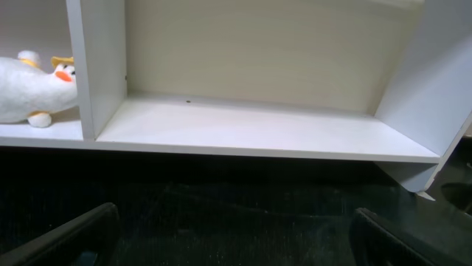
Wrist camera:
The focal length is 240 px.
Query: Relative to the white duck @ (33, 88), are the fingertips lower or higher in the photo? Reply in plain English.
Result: The fingertips are lower in the photo.
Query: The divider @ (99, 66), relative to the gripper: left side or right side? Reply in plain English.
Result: Horizontally, the divider @ (99, 66) is offset from the gripper to the left.
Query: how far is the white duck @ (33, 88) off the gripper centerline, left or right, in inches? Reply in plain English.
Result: The left/right gap between the gripper fingers and the white duck @ (33, 88) measures 9.8 inches to the left.
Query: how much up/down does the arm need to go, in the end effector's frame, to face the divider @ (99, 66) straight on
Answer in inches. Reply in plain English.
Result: In the wrist camera image, the vertical offset of the divider @ (99, 66) from the gripper's pointing line is 0.3 inches up.
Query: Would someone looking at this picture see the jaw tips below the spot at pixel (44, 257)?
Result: No.
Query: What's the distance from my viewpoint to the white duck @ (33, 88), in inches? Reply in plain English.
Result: The depth at the white duck @ (33, 88) is 11.5 inches.
